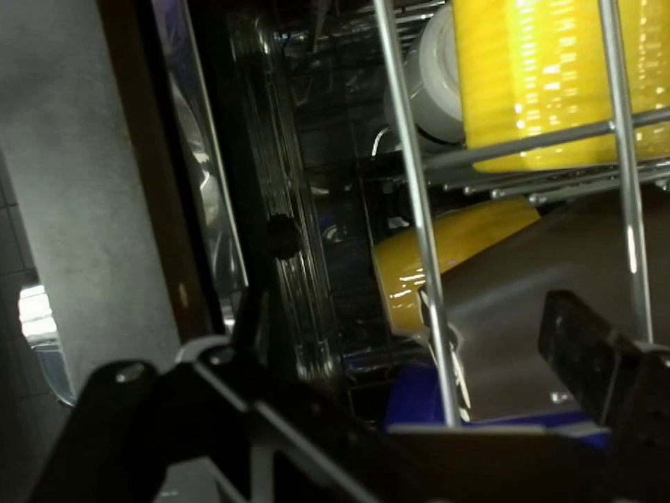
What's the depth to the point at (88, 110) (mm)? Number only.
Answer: 151
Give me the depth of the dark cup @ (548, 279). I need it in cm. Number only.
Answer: 19.5
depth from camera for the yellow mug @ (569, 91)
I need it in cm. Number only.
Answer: 18.1
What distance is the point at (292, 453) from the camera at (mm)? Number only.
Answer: 84
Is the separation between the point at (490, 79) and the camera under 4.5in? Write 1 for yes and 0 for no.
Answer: 0
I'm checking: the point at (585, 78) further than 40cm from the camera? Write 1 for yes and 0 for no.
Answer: 0
